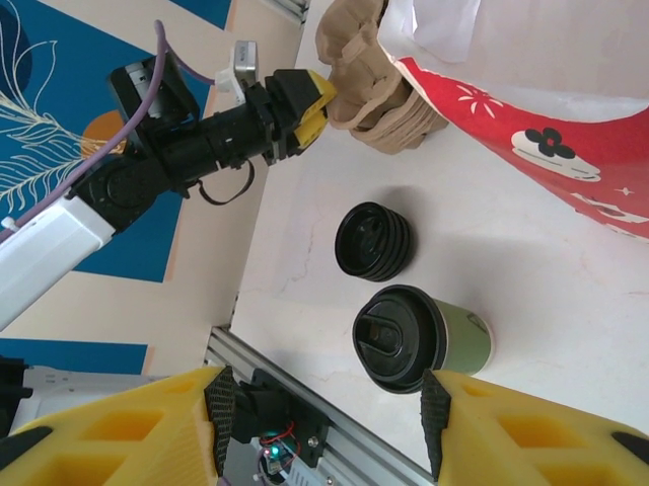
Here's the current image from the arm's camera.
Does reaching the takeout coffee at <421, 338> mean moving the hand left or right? Right.
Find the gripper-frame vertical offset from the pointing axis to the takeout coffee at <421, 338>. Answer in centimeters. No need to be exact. 13 cm down.
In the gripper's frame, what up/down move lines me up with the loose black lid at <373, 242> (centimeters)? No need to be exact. 14 cm down.
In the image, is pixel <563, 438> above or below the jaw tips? Below.
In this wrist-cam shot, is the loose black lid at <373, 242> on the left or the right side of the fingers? Right.
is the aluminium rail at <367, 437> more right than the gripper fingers Yes.
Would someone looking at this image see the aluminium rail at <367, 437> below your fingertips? Yes.
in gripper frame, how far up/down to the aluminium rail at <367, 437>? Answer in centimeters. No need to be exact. 35 cm down.
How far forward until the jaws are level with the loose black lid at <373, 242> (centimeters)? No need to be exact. 35 cm.
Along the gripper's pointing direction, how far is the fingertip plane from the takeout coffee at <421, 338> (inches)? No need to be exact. 7 in.
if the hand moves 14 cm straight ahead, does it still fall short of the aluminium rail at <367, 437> Yes.
